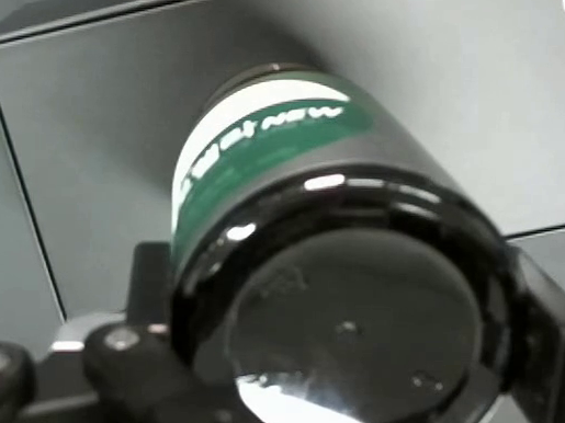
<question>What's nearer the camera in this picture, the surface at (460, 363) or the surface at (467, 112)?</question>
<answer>the surface at (460, 363)</answer>
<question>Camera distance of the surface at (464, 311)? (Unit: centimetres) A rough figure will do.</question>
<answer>about 15 cm</answer>
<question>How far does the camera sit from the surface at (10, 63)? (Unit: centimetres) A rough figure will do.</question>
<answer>about 23 cm</answer>
